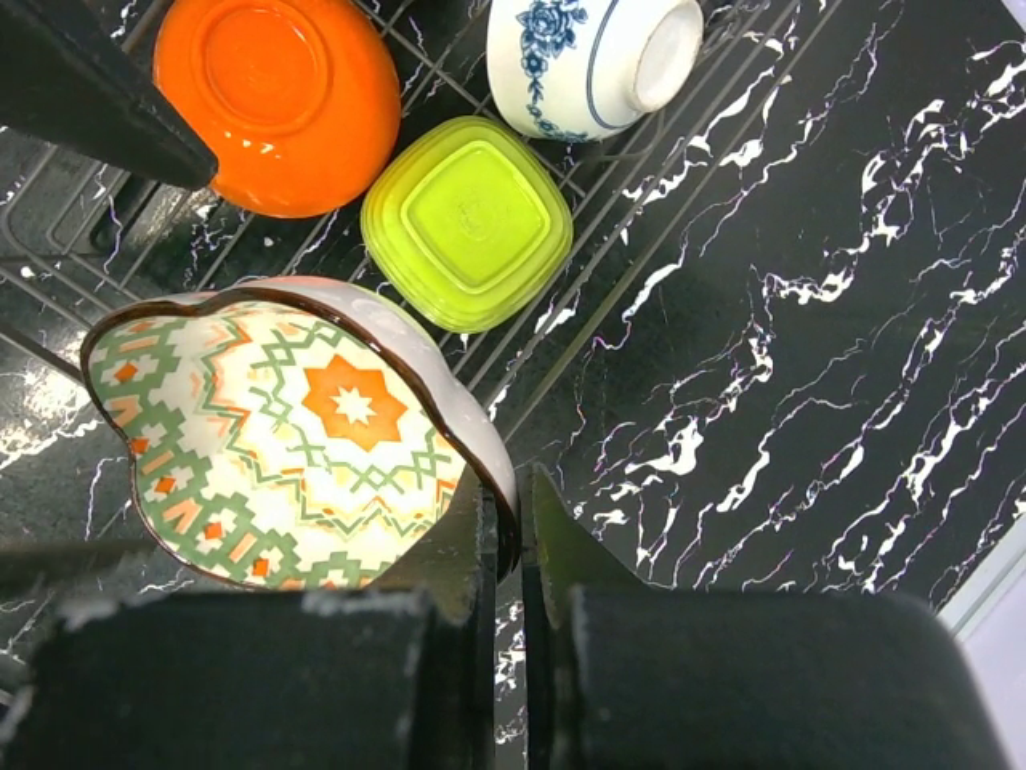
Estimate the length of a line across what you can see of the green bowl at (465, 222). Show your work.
Physical size ≈ 9.7 cm
Edges: (394, 288), (539, 164)
Apparent size = √((539 − 394)² + (288 − 164)²) = 191 px
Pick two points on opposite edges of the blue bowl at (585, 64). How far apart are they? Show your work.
Physical size ≈ 9.5 cm
Edges: (488, 71), (690, 71)
Apparent size = 690 − 488 = 202 px
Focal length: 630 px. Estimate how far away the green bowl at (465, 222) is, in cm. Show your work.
Depth = focal length × physical size / apparent size = 630 × 9.7 / 191 = 32.0 cm
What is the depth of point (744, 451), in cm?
42.6
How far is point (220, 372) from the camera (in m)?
0.155
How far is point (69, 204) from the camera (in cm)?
33.1
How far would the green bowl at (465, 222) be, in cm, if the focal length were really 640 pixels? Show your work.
Depth = focal length × physical size / apparent size = 640 × 9.7 / 191 = 32.5 cm
